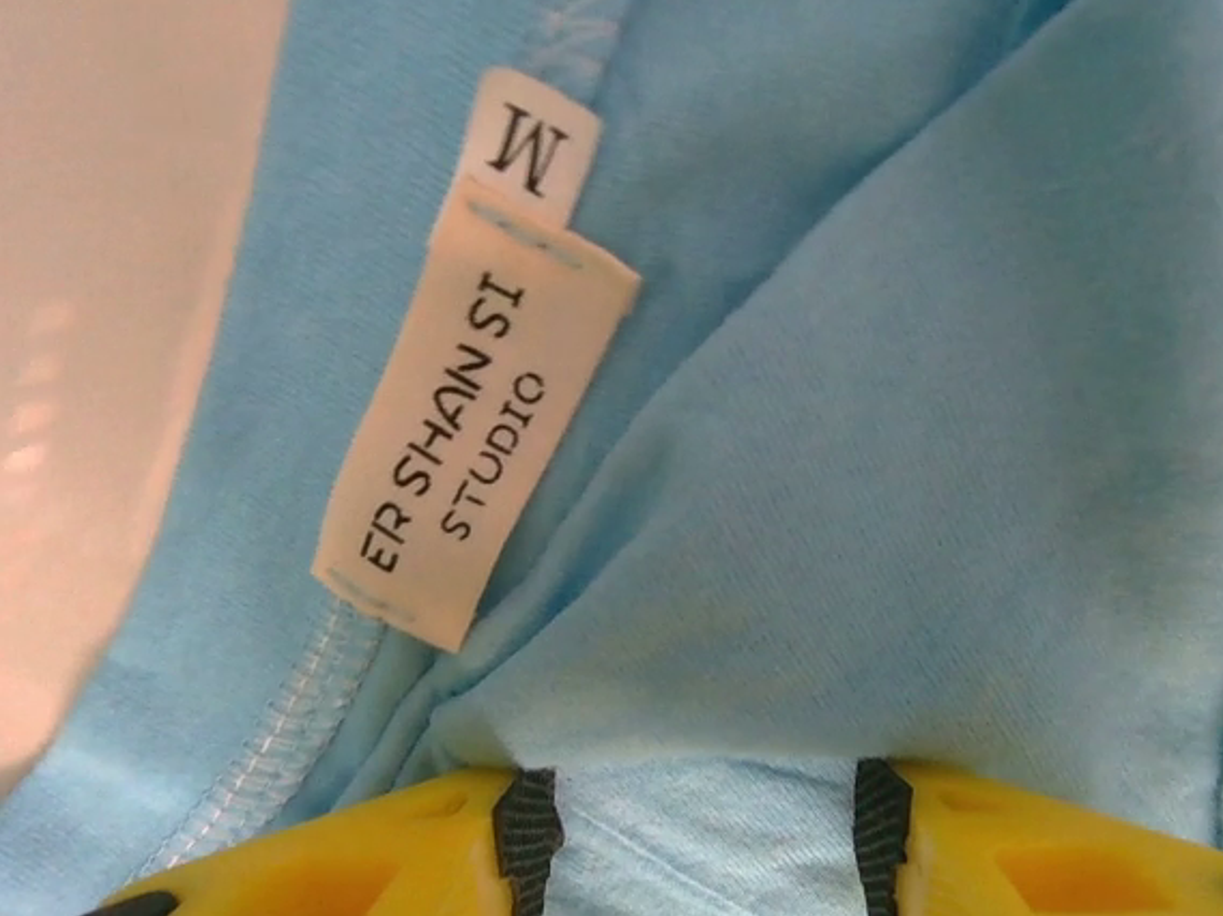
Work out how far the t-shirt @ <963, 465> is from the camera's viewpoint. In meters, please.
About 0.08 metres.
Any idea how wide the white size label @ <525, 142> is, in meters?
About 0.01 metres.
